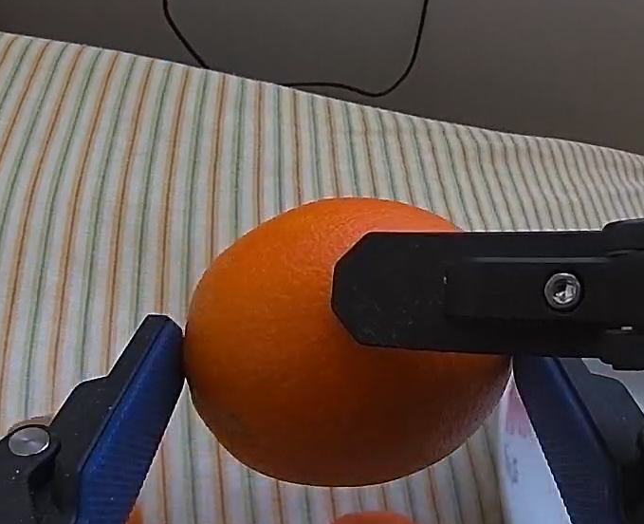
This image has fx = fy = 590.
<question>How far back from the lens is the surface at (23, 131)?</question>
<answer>22.2 cm.</answer>
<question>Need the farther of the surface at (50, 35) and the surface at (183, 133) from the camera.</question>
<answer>That would be the surface at (50, 35).</answer>
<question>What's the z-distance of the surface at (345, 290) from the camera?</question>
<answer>Approximately 9.3 cm.</answer>
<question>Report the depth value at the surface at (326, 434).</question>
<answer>Maybe 10.2 cm.</answer>
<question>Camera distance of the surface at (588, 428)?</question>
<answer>About 7.6 cm.</answer>
